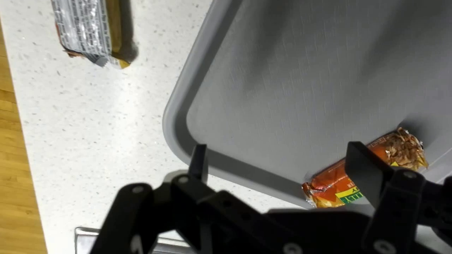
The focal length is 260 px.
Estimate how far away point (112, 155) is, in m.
0.281
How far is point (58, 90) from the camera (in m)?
0.236
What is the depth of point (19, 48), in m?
0.214
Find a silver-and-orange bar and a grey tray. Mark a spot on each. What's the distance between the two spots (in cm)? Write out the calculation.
Silver-and-orange bar: pixel (84, 26), depth ≈ 17.8 cm
Grey tray: pixel (289, 91), depth ≈ 23.5 cm
Gap across the image ≈ 16.0 cm
Depth gap = 23.5 − 17.8 = 5.7 cm
Straight-line distance = √(gap across the image² + depth gap²) = √(16.0² + 5.7²) = 17.0 cm
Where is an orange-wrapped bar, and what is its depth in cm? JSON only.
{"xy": [332, 187], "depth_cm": 27.2}
